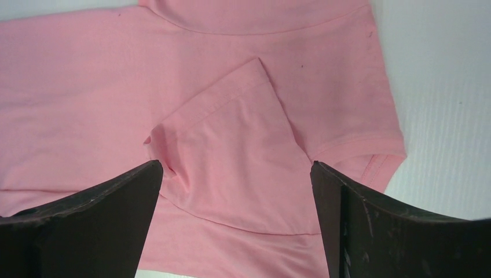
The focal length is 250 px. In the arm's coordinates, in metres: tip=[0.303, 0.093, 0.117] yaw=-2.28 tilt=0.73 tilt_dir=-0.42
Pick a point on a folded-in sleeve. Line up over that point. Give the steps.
Folded-in sleeve: at (231, 145)
Spot straight below the gripper: (264, 137)
Gap right in the image ≈ -0.034 m
Gap up in the image ≈ -0.009 m
Image right, in the arm's axes = (cos(yaw), sin(yaw)) = (cos(-2.28), sin(-2.28)) = (-0.651, -0.759)
Image up, in the arm's axes = (-sin(yaw), cos(yaw)) = (0.759, -0.651)
Move = gap right × image right + gap up × image up = -0.034 × (-0.651, -0.759) + (-0.009) × (0.759, -0.651) = (0.015, 0.032) m
New position = tip + move = (0.303, 0.093) + (0.015, 0.032) = (0.318, 0.125) m
Distance to move = √(0.015² + 0.032²) = 0.035 m
Lined up before the move (within 0.02 m)? 0.035 ≥ 0.02, so no
